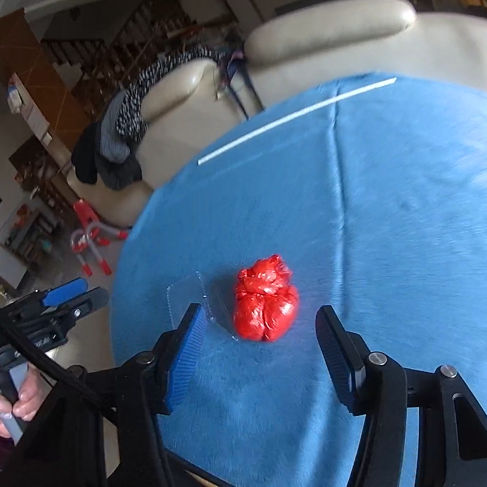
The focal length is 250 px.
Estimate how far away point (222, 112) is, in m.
0.80
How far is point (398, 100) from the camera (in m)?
0.41
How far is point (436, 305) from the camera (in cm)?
16.9
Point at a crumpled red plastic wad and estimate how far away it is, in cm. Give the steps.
Pixel: (266, 301)
Edge pixels: (264, 341), (268, 257)
Apparent size = √((268 - 264)² + (341 - 257)²) = 84 px
Real size ≈ 7.6 cm
Distance = focal length · real size / apparent size = 250 · 7.6 / 84 = 22.6 cm
